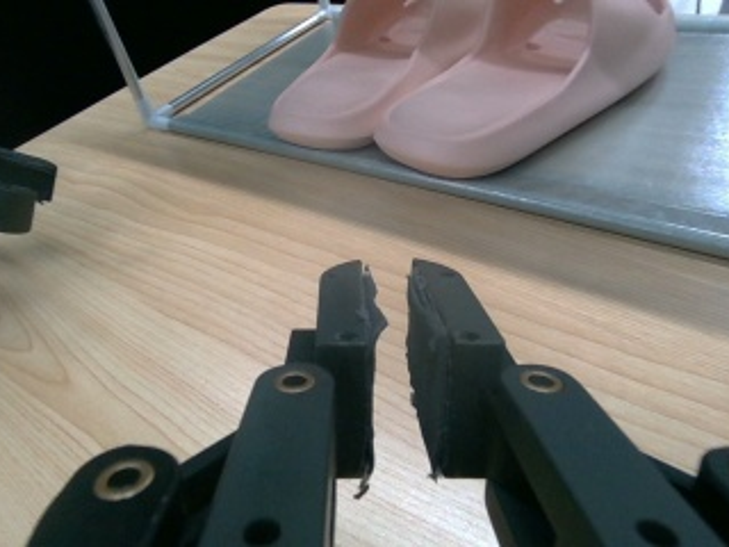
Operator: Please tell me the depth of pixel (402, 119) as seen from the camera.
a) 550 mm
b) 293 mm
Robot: b)
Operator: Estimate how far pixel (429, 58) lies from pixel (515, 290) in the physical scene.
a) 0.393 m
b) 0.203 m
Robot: b)
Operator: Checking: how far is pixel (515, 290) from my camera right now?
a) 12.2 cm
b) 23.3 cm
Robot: b)
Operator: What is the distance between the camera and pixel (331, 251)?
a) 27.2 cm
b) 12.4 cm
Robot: a)
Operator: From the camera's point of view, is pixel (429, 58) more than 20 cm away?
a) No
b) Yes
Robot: b)
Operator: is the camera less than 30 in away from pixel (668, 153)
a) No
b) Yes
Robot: b)
